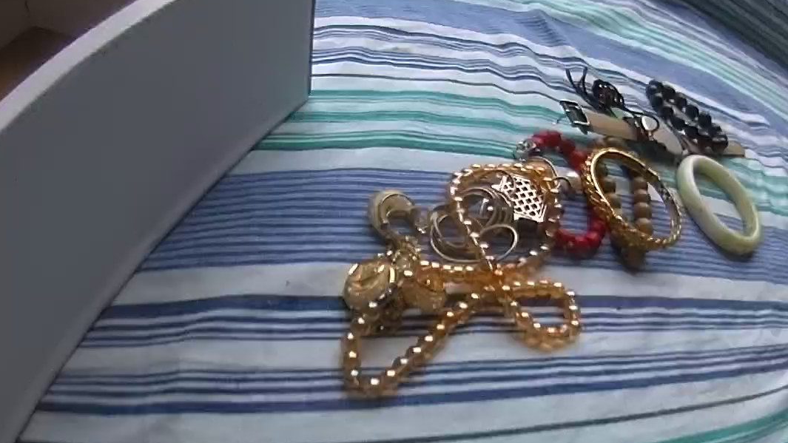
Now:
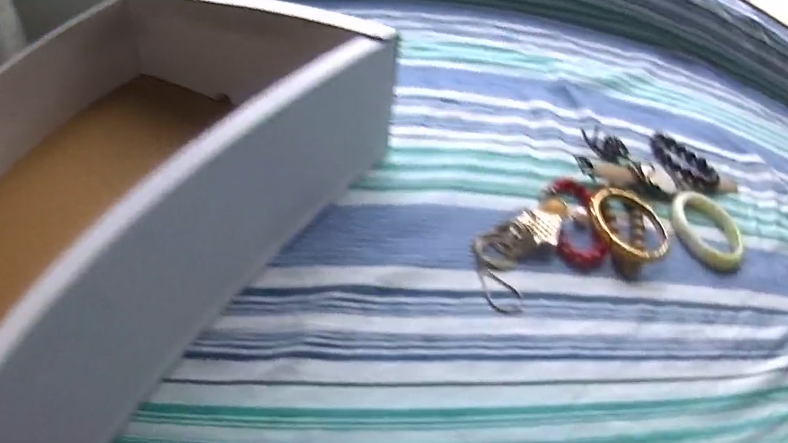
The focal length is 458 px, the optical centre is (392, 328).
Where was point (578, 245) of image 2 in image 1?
[569, 224]
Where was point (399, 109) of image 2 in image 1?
[329, 42]
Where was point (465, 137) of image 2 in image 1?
[415, 76]
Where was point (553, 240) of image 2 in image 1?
[537, 216]
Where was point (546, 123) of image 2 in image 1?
[520, 60]
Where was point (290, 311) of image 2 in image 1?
[161, 340]
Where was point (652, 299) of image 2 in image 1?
[662, 298]
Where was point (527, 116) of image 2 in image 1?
[497, 51]
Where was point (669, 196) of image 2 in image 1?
[676, 158]
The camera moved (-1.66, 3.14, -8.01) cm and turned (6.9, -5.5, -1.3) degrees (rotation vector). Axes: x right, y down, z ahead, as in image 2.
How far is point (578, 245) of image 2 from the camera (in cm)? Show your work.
In image 1: (569, 224)
Lens distortion: too large to triangulate
Depth: about 29.1 cm
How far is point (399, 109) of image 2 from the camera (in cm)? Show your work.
In image 1: (329, 42)
Lens distortion: too large to triangulate
Depth: about 34.7 cm
